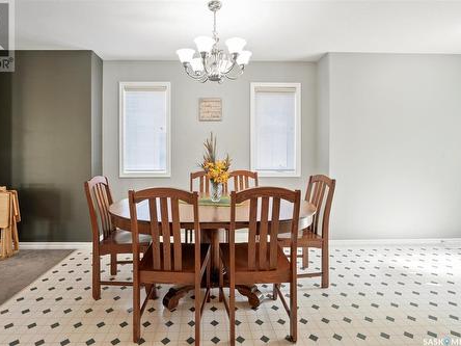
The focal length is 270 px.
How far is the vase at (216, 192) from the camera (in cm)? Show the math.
Edge pixels: (214, 180), (214, 202)
True size ≈ 18.6 cm
Apparent size = 202 − 180 = 22 px
Depth = focal length × true size / apparent size = 270 × 18.6 / 22 = 228.3 cm
